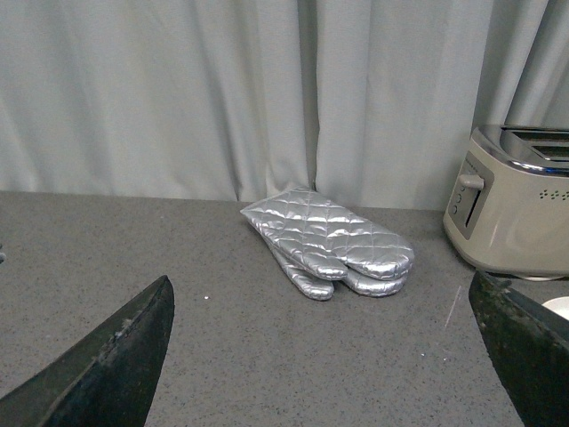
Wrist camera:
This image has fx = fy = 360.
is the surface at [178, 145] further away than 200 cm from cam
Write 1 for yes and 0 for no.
0
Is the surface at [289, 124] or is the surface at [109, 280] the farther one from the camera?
The surface at [289, 124].
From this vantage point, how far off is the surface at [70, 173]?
Approx. 68.8 cm.
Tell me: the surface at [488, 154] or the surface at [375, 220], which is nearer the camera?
The surface at [488, 154].
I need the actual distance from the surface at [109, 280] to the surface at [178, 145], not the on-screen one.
Approx. 27.1 cm.
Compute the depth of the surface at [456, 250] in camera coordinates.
Approx. 58.8 cm.
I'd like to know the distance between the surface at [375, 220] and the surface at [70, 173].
Approx. 59.4 cm.
